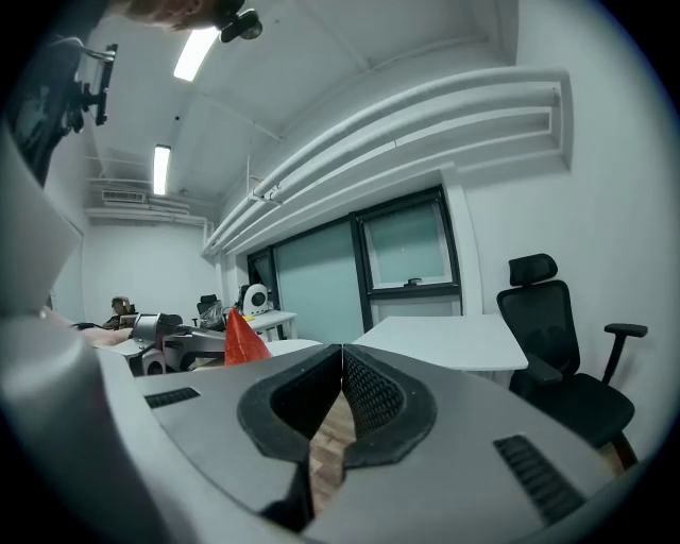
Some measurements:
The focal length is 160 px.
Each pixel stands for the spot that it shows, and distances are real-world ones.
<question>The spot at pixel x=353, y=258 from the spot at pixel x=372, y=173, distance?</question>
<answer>0.88 meters</answer>
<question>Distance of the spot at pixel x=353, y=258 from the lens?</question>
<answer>1.77 meters</answer>
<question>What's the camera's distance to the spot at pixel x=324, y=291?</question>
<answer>2.03 meters</answer>
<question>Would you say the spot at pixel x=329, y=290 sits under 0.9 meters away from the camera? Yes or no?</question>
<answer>no</answer>
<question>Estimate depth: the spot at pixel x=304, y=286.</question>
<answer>2.25 meters</answer>
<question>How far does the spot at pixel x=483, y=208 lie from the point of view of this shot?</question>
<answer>0.83 meters</answer>
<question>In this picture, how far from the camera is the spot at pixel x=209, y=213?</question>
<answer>3.03 meters</answer>
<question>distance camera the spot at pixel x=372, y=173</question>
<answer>1.25 meters</answer>
